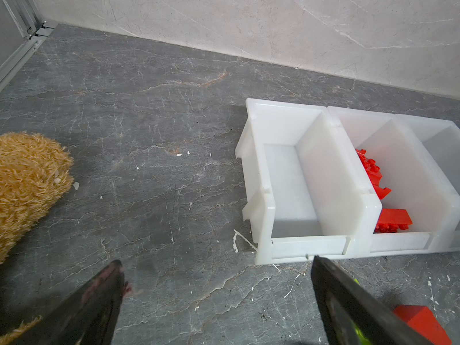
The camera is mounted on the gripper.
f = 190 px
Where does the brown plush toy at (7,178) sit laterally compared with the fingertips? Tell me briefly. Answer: 16.5 cm left, approximately.
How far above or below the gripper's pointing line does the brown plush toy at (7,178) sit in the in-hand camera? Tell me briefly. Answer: 1.2 cm up.
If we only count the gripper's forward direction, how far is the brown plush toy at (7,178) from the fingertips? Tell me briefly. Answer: 6.6 cm from the fingertips.
